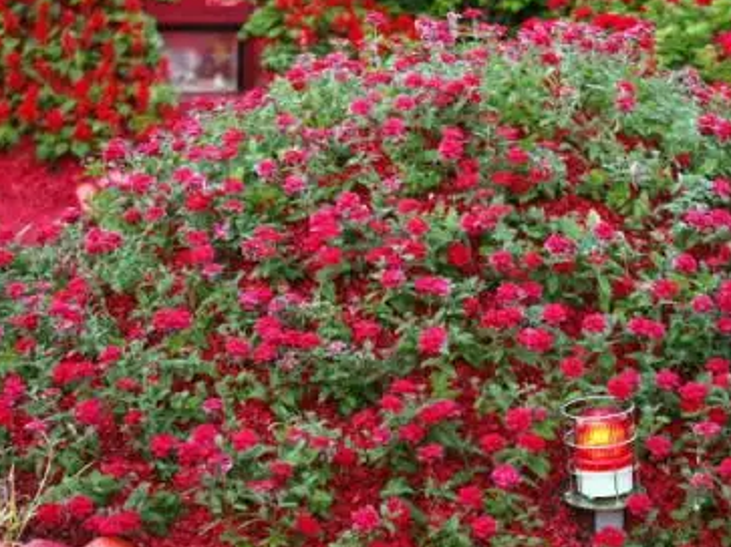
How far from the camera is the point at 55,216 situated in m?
7.98

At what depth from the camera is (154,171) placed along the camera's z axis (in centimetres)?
573

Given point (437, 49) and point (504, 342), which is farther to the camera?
point (437, 49)

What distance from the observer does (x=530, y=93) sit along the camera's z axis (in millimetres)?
5356

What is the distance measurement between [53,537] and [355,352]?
2.95 ft

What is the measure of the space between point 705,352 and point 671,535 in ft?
1.80

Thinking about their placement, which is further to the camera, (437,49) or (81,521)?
(437,49)

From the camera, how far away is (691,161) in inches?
210

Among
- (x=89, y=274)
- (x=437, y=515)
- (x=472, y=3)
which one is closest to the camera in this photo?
(x=437, y=515)

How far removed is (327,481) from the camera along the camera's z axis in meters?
4.51

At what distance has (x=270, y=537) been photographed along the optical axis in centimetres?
438

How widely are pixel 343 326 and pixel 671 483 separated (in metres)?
0.93

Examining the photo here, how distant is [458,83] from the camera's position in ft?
16.9

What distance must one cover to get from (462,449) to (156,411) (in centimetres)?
81

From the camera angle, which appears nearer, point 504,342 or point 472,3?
point 504,342

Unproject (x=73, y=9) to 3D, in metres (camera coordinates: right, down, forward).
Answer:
(-1.42, -1.29, 8.85)

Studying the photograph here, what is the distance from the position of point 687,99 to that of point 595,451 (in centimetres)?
162

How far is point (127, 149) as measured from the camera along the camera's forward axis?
5.80m

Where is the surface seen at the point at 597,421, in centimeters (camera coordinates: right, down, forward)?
(56, 36, 438)

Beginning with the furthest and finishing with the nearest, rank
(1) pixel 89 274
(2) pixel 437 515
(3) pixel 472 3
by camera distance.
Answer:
(3) pixel 472 3, (1) pixel 89 274, (2) pixel 437 515

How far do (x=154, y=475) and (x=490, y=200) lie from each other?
47.6 inches

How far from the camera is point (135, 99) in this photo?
27.7 ft

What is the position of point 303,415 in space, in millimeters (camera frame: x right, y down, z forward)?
(-162, 368, 4721)
